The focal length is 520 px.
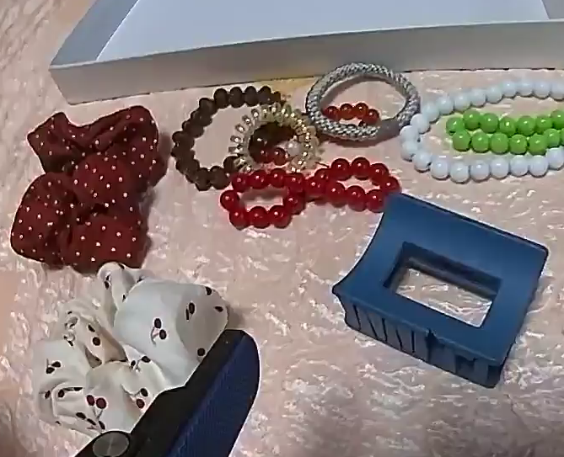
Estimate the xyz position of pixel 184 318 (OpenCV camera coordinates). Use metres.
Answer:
(-0.033, 0.029, 0.167)

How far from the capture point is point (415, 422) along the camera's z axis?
17.0 centimetres

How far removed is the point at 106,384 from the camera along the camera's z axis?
0.538 ft

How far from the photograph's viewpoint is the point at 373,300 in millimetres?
174

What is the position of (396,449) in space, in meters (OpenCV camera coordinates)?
(0.036, 0.077, 0.166)

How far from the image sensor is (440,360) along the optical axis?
6.75 inches

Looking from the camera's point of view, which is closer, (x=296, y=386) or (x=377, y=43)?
(x=296, y=386)

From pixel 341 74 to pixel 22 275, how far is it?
20.7 centimetres

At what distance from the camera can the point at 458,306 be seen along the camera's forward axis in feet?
0.62

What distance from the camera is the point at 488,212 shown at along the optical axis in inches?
8.31

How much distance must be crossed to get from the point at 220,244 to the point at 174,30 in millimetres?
204

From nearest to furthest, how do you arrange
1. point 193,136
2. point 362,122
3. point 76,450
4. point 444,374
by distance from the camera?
point 444,374, point 76,450, point 362,122, point 193,136

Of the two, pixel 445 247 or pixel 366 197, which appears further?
pixel 366 197

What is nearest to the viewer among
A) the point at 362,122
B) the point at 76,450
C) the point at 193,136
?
the point at 76,450

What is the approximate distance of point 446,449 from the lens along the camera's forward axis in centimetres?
16.1

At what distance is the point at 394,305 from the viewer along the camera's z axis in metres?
0.17

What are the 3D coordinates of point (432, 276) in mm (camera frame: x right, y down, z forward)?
(59, 19, 200)

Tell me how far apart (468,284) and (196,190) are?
14.1 centimetres

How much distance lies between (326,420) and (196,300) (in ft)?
0.20

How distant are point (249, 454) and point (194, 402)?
0.10 meters

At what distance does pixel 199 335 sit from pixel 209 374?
0.08m

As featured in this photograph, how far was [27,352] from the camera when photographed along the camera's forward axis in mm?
231

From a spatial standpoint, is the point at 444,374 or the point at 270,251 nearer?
the point at 444,374
